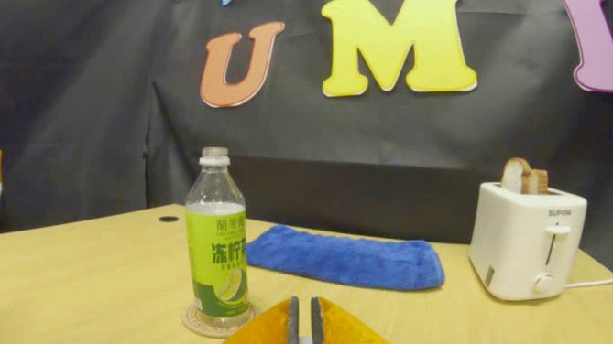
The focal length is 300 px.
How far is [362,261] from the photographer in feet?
1.48

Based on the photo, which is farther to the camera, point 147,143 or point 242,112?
point 147,143

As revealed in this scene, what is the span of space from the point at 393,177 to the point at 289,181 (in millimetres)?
256

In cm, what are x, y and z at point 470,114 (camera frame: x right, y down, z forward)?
(32.2, -12.8, 49.6)

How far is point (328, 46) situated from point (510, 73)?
0.44m

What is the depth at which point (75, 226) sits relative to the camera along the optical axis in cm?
56.4

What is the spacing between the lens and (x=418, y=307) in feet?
1.04

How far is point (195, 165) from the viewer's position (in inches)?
34.89

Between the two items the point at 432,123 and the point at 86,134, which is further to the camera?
the point at 86,134

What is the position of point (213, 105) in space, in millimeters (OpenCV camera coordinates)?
(-294, -236, 858)

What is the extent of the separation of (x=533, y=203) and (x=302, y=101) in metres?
0.56

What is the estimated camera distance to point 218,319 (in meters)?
0.26

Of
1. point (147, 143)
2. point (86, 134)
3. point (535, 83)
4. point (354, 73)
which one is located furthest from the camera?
point (147, 143)

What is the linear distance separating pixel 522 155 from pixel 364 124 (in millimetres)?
346

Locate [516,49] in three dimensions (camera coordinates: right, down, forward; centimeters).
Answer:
(41.9, -27.8, 41.8)

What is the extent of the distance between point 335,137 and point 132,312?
1.807 feet

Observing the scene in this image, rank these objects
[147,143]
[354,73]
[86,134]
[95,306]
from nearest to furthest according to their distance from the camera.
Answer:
[95,306]
[354,73]
[86,134]
[147,143]

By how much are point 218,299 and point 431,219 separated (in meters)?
0.46

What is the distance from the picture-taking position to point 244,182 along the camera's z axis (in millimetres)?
780

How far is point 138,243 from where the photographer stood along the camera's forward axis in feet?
1.67

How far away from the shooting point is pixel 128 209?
0.96 metres

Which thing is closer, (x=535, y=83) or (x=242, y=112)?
(x=535, y=83)

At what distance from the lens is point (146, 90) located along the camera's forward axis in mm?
999
